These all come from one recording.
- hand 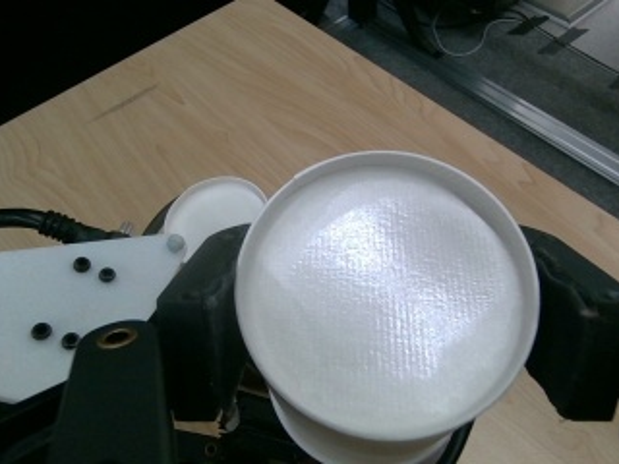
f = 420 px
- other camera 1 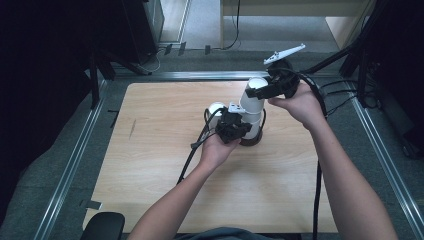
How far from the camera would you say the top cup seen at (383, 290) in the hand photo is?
7.5 centimeters
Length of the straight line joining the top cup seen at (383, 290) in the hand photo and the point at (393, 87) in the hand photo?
43.5 centimeters
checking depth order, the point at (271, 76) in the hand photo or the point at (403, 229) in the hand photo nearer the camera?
the point at (403, 229) in the hand photo
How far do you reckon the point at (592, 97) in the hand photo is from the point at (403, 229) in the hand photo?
154.3 centimeters
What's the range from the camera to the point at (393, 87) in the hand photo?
46.6 centimeters
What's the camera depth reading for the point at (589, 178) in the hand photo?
111.5 centimeters
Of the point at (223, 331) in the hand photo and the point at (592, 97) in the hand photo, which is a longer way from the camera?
the point at (592, 97) in the hand photo
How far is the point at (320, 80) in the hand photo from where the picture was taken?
48.5 centimeters
